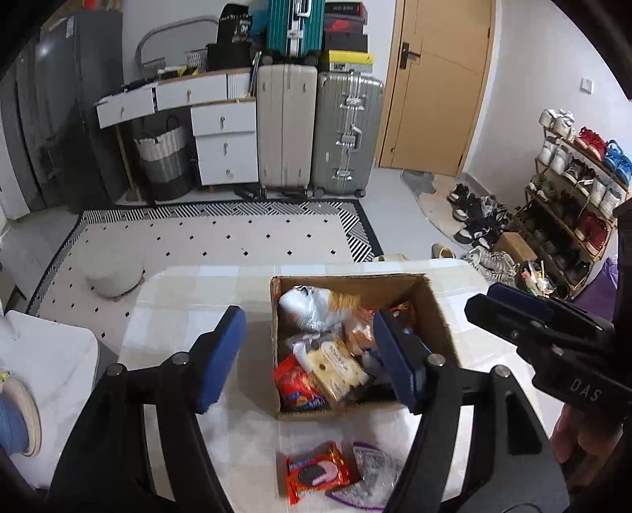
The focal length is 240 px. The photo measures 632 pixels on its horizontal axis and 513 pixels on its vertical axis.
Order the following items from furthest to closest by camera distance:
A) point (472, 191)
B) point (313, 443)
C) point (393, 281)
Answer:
point (472, 191) → point (393, 281) → point (313, 443)

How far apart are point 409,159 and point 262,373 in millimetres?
2277

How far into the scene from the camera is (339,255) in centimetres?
127.2

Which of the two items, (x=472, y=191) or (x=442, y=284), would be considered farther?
(x=472, y=191)

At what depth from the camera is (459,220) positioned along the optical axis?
1.68 metres

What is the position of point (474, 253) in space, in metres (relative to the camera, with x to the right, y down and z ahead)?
(1.082, 0.030, 1.324)

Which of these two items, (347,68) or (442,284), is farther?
(347,68)

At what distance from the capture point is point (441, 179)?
7.349 feet

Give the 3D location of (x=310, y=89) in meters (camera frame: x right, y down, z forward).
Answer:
(0.010, -0.865, 1.116)

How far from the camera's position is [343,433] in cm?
25.4

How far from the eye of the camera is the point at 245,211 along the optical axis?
1505 millimetres

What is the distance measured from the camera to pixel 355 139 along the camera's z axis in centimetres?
133.5

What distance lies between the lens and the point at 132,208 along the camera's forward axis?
4.872 feet

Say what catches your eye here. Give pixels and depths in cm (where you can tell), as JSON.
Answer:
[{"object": "red cookie packet", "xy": [316, 474]}, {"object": "clear purple-edged packet", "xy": [371, 482]}, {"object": "open cardboard box", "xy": [348, 281], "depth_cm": 31.9}, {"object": "shoe rack", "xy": [573, 190]}, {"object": "pale checked table", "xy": [190, 300], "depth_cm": 39.0}, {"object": "round grey stool", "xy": [113, 272], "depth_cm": 104.1}]

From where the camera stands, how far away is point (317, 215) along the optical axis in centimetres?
152.8

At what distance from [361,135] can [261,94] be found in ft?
2.05

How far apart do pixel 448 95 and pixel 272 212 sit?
1913 millimetres

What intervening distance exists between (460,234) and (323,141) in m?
1.15
